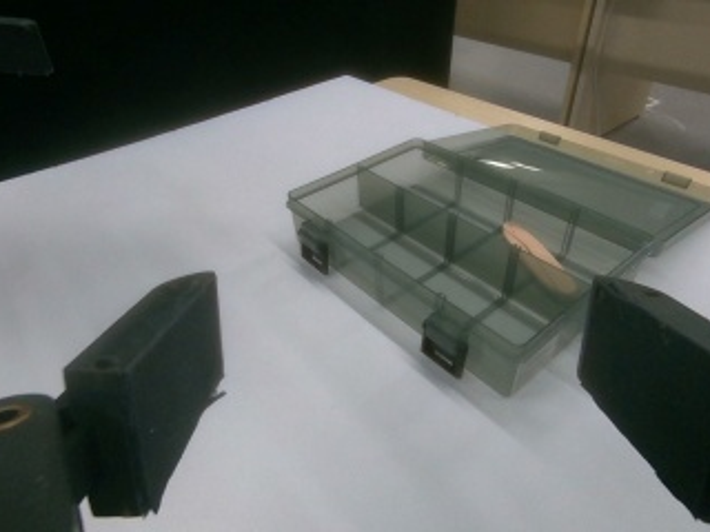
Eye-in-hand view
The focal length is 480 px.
how far away is the spot at pixel [176, 256] from the camera in this shot

356 mm

Please report the distance between the lens and the spot at pixel [378, 63].

1145 mm

Who's farther from the camera here, the spot at pixel [118, 109] or the spot at pixel [444, 386]?

The spot at pixel [118, 109]

How far off is the spot at pixel [320, 200] from whoever took this picture?

356 mm

